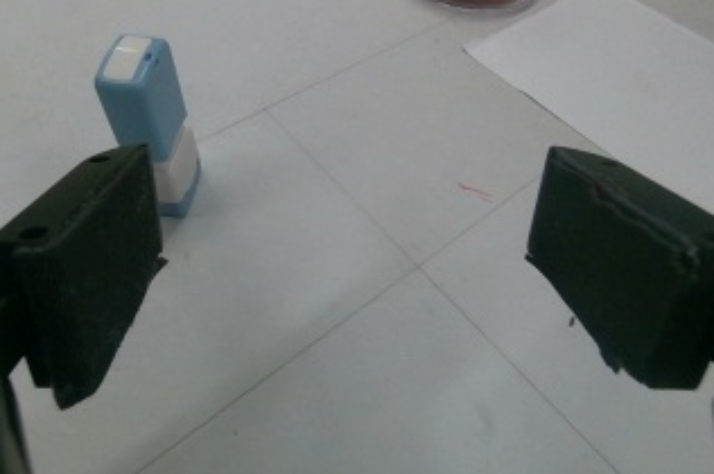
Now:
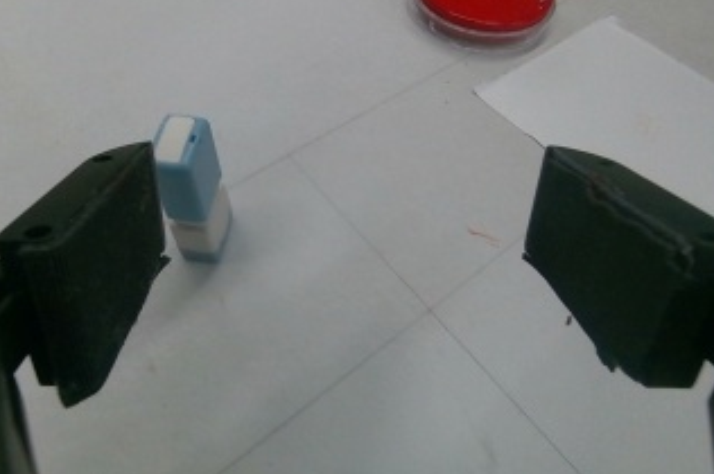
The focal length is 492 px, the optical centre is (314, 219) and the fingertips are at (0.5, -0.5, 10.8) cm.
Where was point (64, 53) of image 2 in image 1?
[25, 6]
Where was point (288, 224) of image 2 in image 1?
[262, 178]
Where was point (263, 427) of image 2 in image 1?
[228, 392]
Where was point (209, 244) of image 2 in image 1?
[172, 193]
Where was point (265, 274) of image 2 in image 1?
[236, 229]
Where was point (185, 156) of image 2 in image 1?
[139, 76]
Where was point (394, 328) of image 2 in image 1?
[378, 285]
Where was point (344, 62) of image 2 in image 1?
[326, 19]
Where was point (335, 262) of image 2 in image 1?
[314, 217]
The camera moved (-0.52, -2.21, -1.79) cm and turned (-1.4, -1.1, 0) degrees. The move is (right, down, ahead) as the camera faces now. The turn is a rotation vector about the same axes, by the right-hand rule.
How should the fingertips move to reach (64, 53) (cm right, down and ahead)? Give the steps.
Match in image 1: (25, 6)
Lens distortion: small
Corrected for the turn = (25, 6) rotated by (1.4, 1.1, 0) degrees = (35, -6)
Disparity in y = -6 - 53 = -59 px
Pixels from centre = -6 - 219 = -225 px
Depth = (focal length * move down - pixels from centre * move ahead) / disparity = (492 * (-2.21) - (-225) * (-1.79)) / (-59) = (-1087.32 - 402.75) / (-59) = -1490.07 / (-59) = 25.3 cm
Right of the camera: about -13.0 cm
Down from the camera: about -8.6 cm
Offset = (right, down, depth) - fingertips = (-13.0, -8.6, 25.3) - (0.5, -0.5, 10.8) = (-13.5, -8.1, 14.5) cm
If I closed now, would that point be between the fingertips? no
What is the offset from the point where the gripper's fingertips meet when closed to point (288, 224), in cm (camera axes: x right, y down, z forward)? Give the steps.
Match in image 1: (262, 178)
Lens distortion: small
Corrected for the turn = (262, 178) rotated by (1.4, 1.1, 0) degrees = (271, 166)
Disparity in y = 166 - 224 = -58 px
Pixels from centre = 166 - 219 = -53 px
Depth = (focal length * move down - pixels from centre * move ahead) / disparity = (492 * (-2.21) - (-53) * (-1.79)) / (-58) = (-1087.32 - 94.87) / (-58) = -1182.19 / (-58) = 20.4 cm
Right of the camera = (x - centre x) * depth / focal length = (288 - 314) * 20.4 / 492 = -1.1 cm
Down from the camera = (y - centre y) * depth / focal length = (224 - 219) * 20.4 / 492 = 0.2 cm
Offset = (right, down, depth) - fingertips = (-1.1, 0.2, 20.4) - (0.5, -0.5, 10.8) = (-1.6, 0.7, 9.6) cm
If I closed now, would that point be between the fingertips? no
